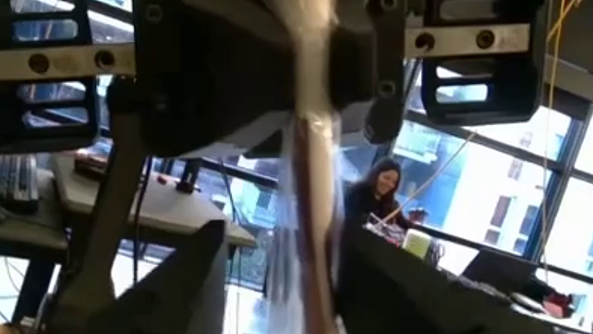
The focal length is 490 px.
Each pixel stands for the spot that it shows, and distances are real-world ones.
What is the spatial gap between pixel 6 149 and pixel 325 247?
0.113m

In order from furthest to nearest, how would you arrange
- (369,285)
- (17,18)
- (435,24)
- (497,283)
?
(497,283) > (435,24) > (17,18) > (369,285)

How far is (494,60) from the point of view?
18.3cm

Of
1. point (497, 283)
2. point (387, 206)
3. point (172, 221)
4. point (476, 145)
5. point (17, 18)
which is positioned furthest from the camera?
point (476, 145)

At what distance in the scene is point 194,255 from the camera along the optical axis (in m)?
0.082

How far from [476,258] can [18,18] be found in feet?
9.199

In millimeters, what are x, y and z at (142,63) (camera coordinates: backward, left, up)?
(-138, 45, 30)

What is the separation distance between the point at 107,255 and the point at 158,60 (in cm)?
45.0

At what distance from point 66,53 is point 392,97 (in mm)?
103

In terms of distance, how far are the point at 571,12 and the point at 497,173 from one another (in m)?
1.358

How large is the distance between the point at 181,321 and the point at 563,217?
15.509 ft

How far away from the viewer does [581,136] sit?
4203 mm

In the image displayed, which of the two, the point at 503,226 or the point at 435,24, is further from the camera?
the point at 503,226

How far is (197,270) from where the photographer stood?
77mm

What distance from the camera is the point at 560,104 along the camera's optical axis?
4.130m

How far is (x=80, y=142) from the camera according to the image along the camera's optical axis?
15.9 cm

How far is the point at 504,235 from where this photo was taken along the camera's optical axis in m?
4.141

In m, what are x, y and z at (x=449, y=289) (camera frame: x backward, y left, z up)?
(-0.074, -0.022, -0.018)

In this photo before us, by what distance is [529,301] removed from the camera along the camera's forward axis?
2.743m

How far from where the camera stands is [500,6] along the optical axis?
17.9 cm

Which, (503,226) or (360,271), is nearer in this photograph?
(360,271)

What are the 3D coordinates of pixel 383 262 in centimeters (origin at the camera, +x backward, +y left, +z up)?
(-8.3, -1.4, -1.6)
